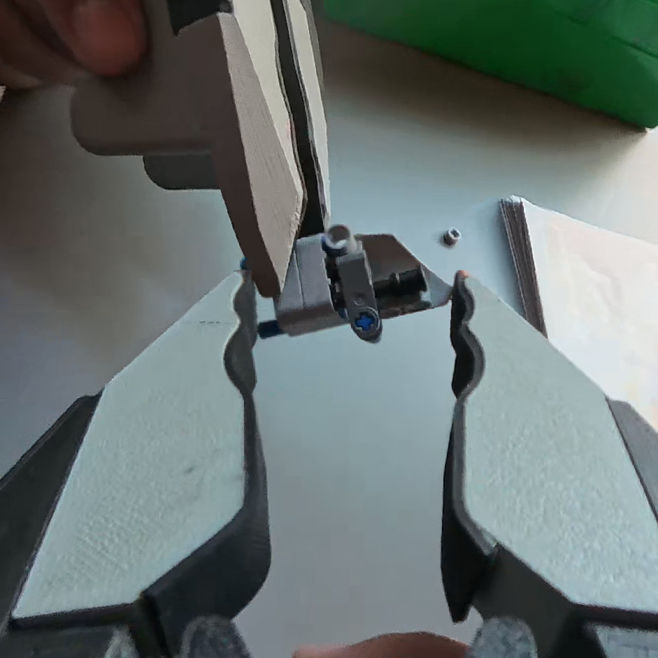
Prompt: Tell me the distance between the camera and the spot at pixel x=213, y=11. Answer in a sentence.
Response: From the lens, the spot at pixel x=213, y=11 is about 4.9 inches away.

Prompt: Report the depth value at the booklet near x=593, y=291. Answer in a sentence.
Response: By my estimate, the booklet near x=593, y=291 is 11.3 inches from the camera.

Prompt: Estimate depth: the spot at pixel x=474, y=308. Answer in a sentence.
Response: From where the picture was taken, the spot at pixel x=474, y=308 is about 4.6 inches away.

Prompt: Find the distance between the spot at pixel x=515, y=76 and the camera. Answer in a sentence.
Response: The distance between the lens and the spot at pixel x=515, y=76 is 13.6 inches.

